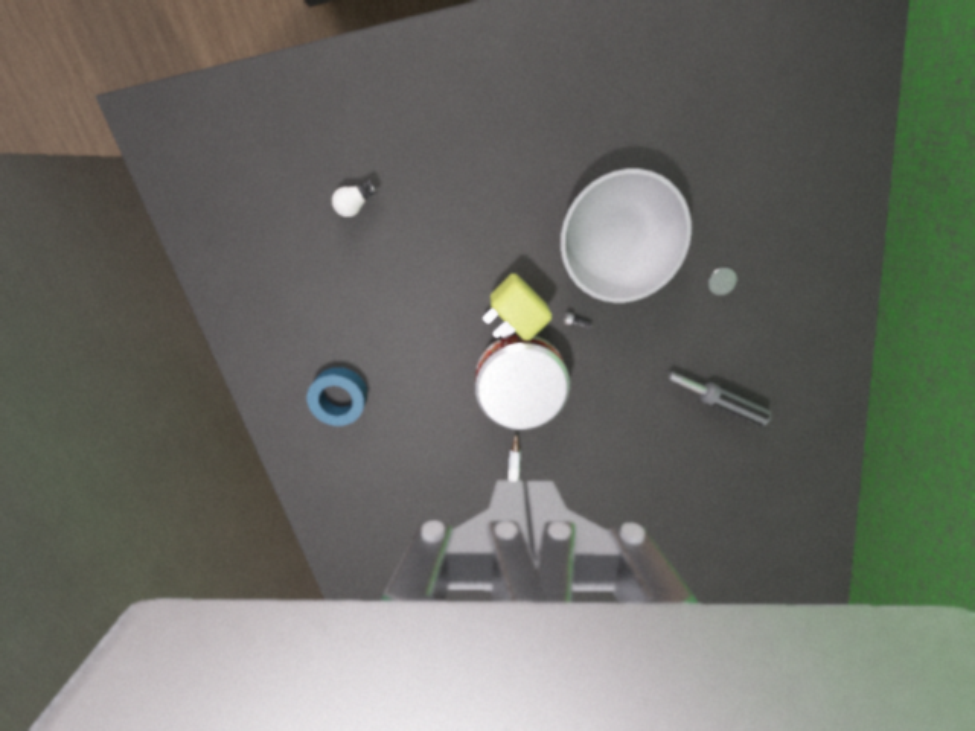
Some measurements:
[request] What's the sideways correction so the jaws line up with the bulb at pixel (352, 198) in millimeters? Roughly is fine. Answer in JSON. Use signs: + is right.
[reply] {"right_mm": -117}
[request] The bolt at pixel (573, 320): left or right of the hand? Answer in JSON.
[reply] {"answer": "right"}
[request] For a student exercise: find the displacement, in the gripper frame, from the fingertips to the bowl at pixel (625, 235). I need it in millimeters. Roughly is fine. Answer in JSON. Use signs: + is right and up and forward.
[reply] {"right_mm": 108, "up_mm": 21, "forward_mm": 327}
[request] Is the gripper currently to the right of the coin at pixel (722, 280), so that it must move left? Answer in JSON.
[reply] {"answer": false}
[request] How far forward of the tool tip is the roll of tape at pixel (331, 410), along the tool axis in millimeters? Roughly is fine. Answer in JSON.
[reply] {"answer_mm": 314}
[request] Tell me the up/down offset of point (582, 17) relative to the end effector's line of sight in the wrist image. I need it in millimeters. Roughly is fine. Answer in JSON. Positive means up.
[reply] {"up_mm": 178}
